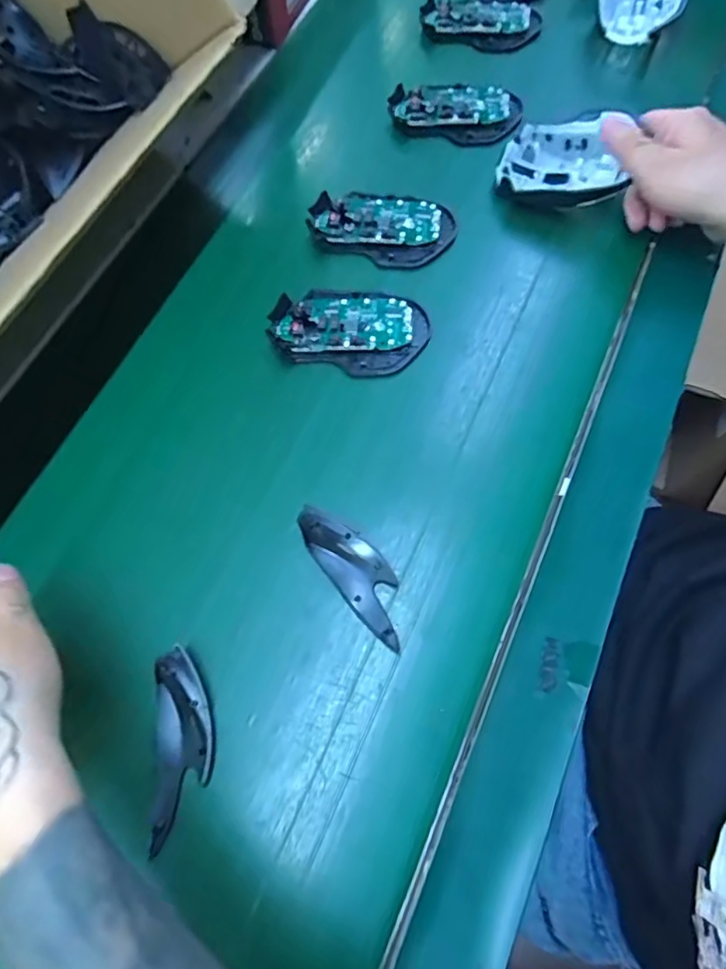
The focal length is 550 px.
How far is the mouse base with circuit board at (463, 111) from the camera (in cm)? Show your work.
Endpoints: (389, 115), (522, 115)
True size ≈ 11.9 cm
Size in pixels = 522 - 389 = 133 px
Distance = focal length * true size / size in pixels = 550 * 11.9 / 133 = 49.2 cm
